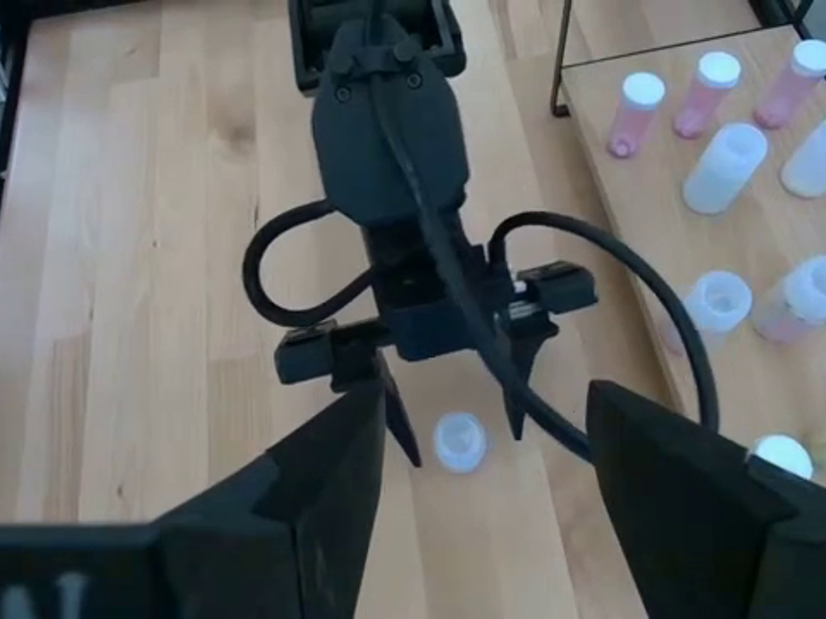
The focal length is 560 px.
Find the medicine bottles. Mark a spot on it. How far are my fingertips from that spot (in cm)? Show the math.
Where the fingertips would meet: pixel (486, 398), depth ≈ 10.9 cm
Medicine bottles: pixel (745, 164), depth ≈ 34.6 cm
Ahead = object depth − fingertip depth = 34.6 − 10.9 = 23.7 cm
Right of the fingertips ≈ 18.6 cm
Down from the fingertips ≈ -10.5 cm
Straight-line distance = √(ahead² + right² + down²) = √(23.7² + 18.6² + (-10.5)²) = 31.9 cm
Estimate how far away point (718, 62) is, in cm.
37.1
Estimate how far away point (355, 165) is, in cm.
21.8
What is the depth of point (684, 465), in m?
0.072
